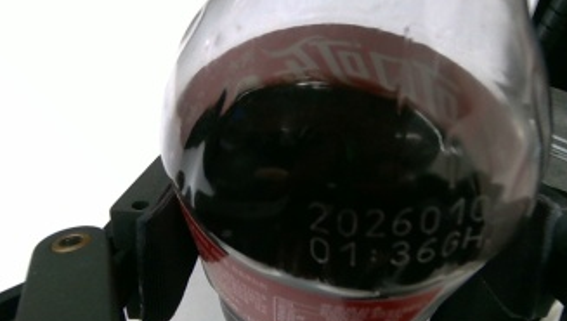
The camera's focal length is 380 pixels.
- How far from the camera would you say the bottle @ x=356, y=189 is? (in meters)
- 0.058 meters
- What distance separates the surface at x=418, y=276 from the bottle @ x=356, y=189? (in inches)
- 0.8 inches
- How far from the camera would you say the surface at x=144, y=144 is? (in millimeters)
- 235 millimeters
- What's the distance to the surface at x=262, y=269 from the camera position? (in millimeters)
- 65 millimeters
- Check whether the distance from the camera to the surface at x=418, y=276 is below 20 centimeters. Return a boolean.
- true
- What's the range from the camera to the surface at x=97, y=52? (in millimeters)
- 290 millimeters
